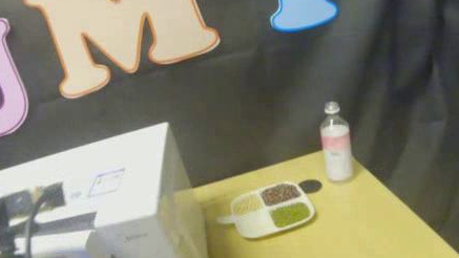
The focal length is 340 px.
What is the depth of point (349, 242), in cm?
52.6
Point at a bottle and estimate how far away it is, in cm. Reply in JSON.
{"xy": [335, 143], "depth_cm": 63.4}
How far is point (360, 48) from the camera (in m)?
0.704
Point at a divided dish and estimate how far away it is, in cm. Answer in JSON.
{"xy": [273, 208], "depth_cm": 64.6}
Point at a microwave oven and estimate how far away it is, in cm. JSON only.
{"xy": [110, 208], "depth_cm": 33.8}
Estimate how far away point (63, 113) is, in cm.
63.8
